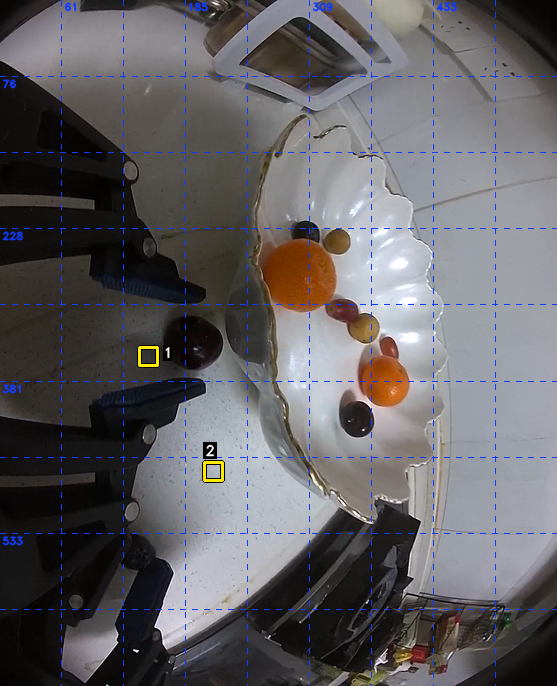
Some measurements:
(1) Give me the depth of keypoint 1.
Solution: Approx. 0.119 metres.
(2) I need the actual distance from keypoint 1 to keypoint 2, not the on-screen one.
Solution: Approx. 0.074 metres.
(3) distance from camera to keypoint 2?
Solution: Approx. 0.134 metres.
